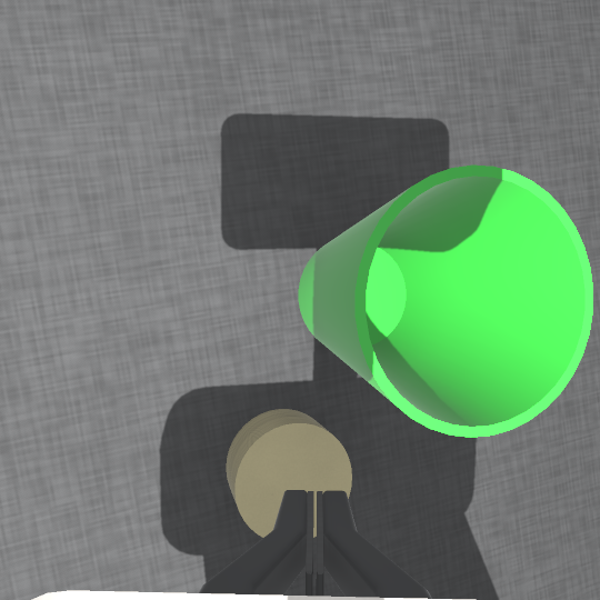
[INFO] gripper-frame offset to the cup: right 5.5 cm, up 3.8 cm, forward 7.8 cm
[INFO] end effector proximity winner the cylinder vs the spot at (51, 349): the cylinder
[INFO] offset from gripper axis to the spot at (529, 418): right 6.1 cm, up 2.2 cm
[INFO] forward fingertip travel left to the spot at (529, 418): 1.3 cm
